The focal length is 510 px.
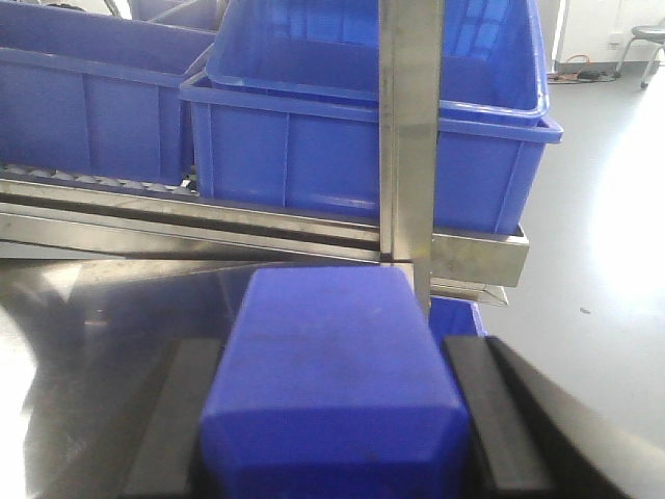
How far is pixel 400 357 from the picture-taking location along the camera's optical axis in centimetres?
9.0

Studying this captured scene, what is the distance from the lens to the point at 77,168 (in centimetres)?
74.9

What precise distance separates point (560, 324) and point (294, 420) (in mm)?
1752

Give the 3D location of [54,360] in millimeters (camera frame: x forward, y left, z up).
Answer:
(500, 266, -124)

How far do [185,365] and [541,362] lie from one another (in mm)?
1588

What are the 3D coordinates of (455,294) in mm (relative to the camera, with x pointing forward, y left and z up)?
(723, -174, -89)

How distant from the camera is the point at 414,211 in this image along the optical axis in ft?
2.000

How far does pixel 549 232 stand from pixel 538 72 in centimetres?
166.9

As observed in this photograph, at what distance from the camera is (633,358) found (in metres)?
1.499

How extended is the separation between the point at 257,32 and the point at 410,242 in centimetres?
43.8

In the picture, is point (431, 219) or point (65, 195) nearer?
point (431, 219)

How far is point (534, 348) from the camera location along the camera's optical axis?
1.554 meters

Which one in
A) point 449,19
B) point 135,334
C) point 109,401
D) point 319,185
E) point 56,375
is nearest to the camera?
point 109,401

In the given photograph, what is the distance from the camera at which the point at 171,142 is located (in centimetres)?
73.7

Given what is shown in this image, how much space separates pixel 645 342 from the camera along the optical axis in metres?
1.556

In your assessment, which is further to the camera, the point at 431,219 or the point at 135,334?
the point at 431,219

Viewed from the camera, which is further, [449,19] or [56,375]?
[449,19]

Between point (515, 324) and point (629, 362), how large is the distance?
1.054 ft

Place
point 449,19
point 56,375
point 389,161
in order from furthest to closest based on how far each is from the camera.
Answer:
point 449,19 → point 389,161 → point 56,375

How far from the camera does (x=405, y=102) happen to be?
55.2 cm

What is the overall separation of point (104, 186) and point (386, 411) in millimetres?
702

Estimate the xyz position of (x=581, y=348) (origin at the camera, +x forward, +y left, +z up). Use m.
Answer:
(1.545, -0.743, -0.349)

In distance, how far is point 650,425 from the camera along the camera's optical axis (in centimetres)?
128.3
